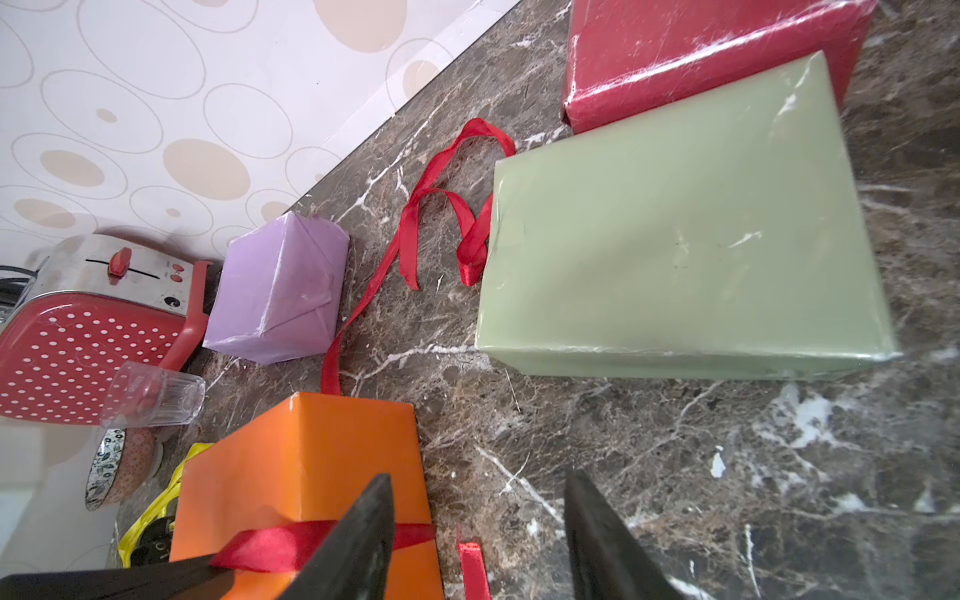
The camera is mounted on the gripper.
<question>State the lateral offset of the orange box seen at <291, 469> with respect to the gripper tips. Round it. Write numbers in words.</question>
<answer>Four inches to the left.</answer>
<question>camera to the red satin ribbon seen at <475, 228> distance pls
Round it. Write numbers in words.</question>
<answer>Twelve inches.</answer>
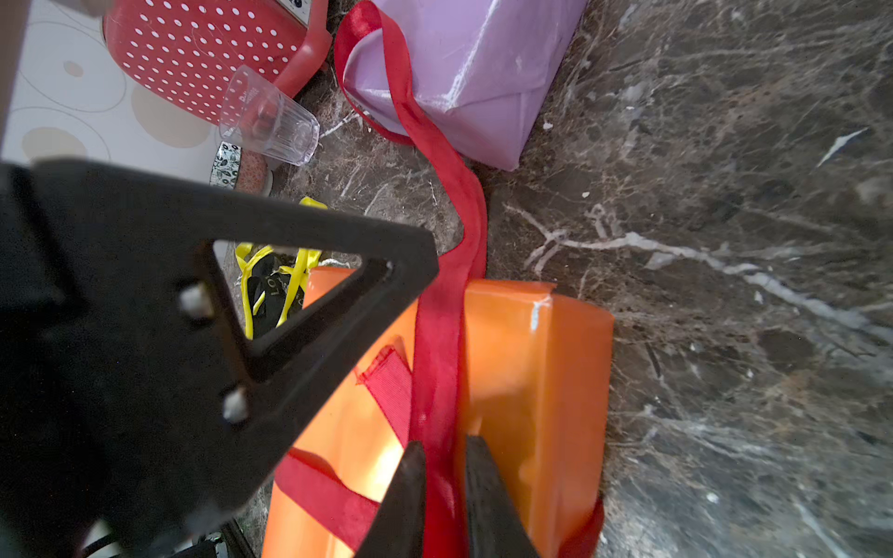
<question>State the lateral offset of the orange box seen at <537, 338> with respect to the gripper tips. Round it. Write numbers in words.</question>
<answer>One inch to the right.</answer>
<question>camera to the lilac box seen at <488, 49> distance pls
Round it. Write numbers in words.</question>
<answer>Seven inches.</answer>
